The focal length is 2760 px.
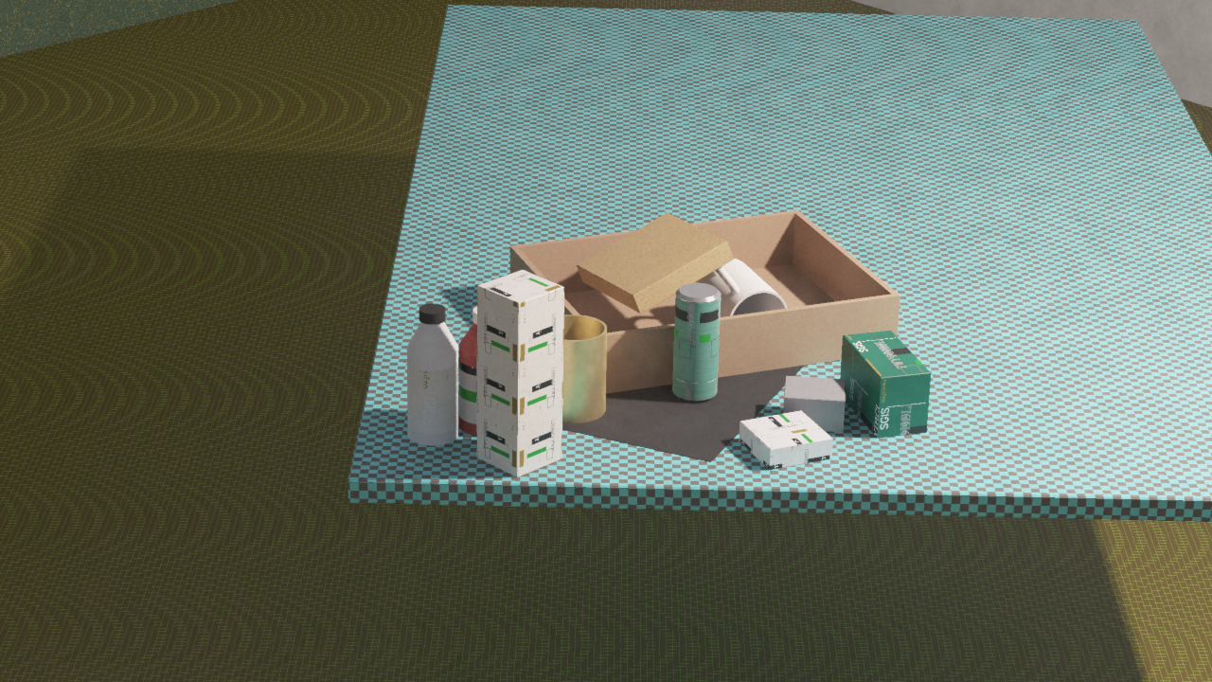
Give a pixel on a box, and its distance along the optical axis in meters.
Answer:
(817, 400), 3.172 meters

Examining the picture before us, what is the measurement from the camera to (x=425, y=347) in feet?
10.143

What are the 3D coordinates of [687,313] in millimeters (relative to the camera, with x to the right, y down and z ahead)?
(95, -32, 3202)

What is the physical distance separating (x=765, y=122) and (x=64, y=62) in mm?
2748

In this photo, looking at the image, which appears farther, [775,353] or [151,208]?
[151,208]

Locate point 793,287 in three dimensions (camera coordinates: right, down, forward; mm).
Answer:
(242, -69, 3567)

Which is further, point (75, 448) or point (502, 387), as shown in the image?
point (75, 448)

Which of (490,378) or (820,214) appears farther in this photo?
(820,214)

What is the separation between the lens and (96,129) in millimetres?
6022

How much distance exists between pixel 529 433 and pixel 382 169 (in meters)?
2.841

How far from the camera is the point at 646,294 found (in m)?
3.308

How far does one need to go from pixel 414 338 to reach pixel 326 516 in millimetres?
1342

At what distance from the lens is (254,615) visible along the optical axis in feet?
13.467

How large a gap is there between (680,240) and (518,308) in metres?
0.456

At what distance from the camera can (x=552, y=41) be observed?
4.499 m

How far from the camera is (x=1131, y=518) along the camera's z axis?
3062 millimetres

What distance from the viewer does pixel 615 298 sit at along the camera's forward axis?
3.365 metres

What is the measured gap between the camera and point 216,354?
4.953 meters
